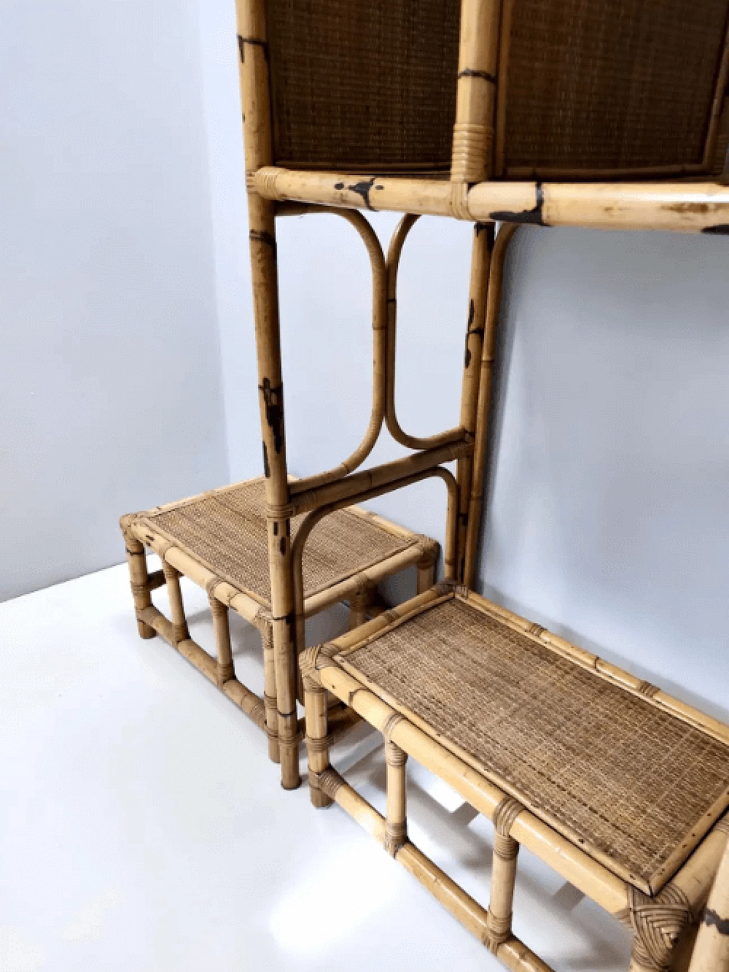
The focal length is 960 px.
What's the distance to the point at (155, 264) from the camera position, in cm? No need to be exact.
190 cm
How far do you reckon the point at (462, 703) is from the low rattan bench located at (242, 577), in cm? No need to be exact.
45 cm
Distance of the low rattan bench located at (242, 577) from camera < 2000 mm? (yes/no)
yes
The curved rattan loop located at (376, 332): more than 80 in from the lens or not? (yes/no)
no
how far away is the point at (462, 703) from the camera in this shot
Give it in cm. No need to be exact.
127 cm
